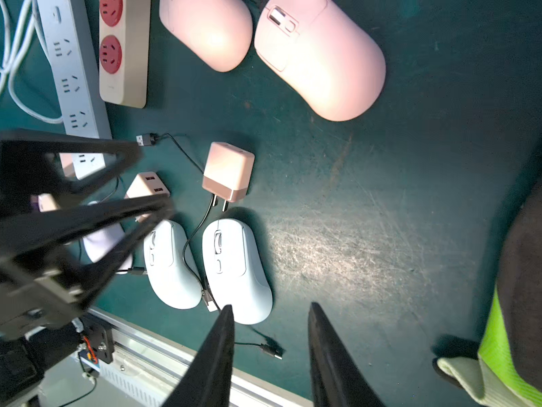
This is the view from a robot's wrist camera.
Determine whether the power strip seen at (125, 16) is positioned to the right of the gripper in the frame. No.
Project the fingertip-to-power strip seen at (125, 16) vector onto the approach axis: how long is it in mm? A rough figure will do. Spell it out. Two hundred twenty-nine millimetres.
